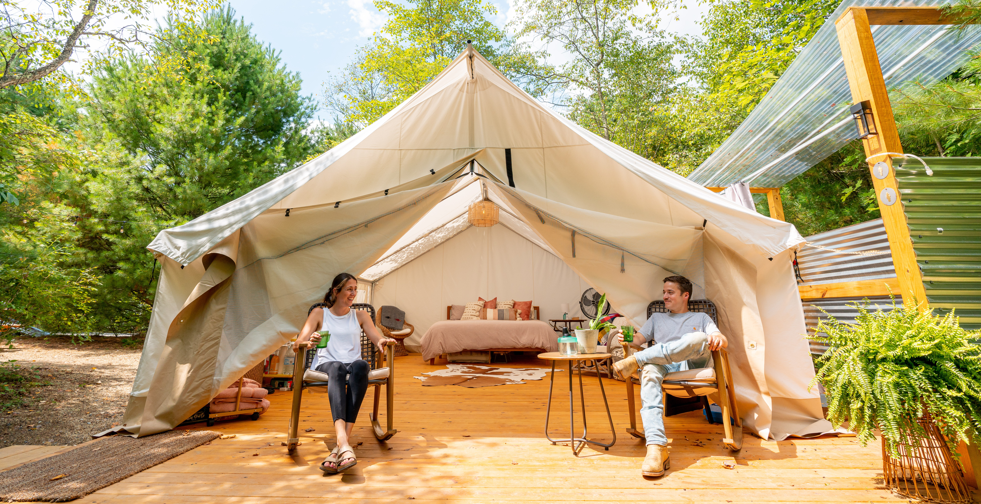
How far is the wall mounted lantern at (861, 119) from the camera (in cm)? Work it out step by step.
Endpoints: (858, 102), (868, 137)
Physical size ≈ 17.8 cm
Apparent size = sqrt((868 - 858)^2 + (137 - 102)^2) = 36 px
Focal length ≈ 460 px
Distance = focal length * physical size / apparent size = 460 * 17.8 / 36 = 227.4 cm
